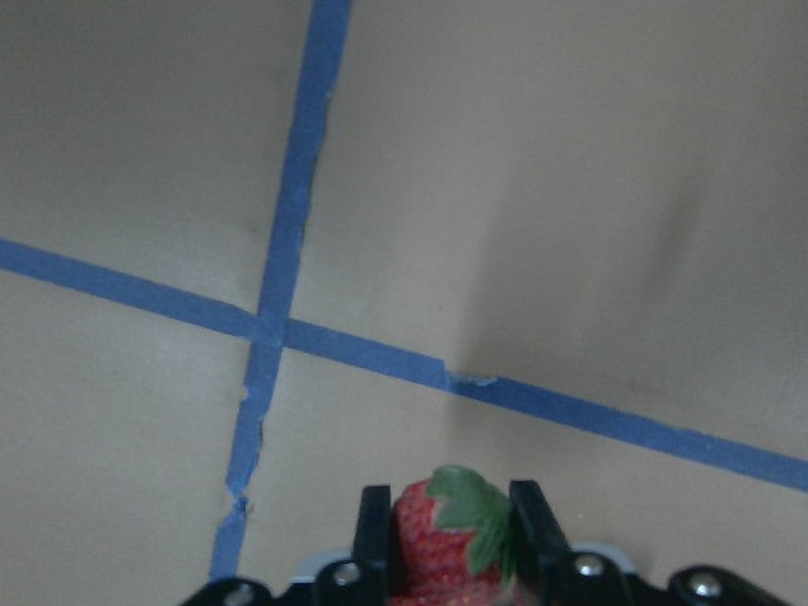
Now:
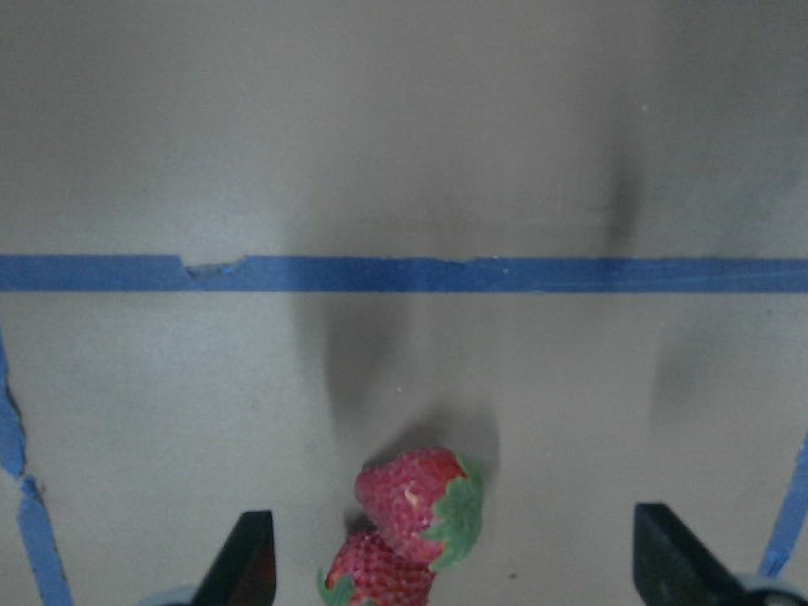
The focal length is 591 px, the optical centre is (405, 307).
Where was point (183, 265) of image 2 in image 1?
[445, 369]
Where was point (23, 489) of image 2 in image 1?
[234, 506]
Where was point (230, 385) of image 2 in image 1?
hidden
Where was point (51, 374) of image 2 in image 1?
[302, 422]
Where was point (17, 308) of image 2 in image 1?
[300, 365]
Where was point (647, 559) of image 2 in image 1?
on the gripper
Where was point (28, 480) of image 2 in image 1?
[242, 500]
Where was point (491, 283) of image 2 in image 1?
[692, 452]
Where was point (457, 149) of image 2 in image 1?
[704, 342]
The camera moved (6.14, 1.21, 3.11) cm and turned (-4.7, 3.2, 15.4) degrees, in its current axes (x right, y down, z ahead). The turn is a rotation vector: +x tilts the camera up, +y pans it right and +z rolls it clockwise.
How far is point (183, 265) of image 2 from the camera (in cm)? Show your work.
In image 1: (445, 369)
Lens distortion: small
Corrected for the turn = (445, 369) rotated by (4.7, -3.2, -15.4) degrees = (421, 312)
Shift in x = 421 − 183 = 238 px
Pixels from centre = 421 − 405 = 16 px
Depth = (focal length × move right − pixels from centre × move ahead) / shift = (591 × 6.14 − 16 × 3.11) / 238 = (3628.74 − 49.76) / 238 = 3578.98 / 238 = 15.0 cm
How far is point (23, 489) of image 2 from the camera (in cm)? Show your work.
In image 1: (234, 506)
Lens distortion: small
Corrected for the turn = (234, 506) rotated by (4.7, -3.2, -15.4) degrees = (255, 498)
Shift in x = 255 − 23 = 232 px
Pixels from centre = 255 − 405 = -150 px
Depth = (focal length × move right − pixels from centre × move ahead) / shift = (591 × 6.14 − (-150) × 3.11) / 232 = (3628.74 − (-466.5)) / 232 = 4095.24 / 232 = 17.7 cm
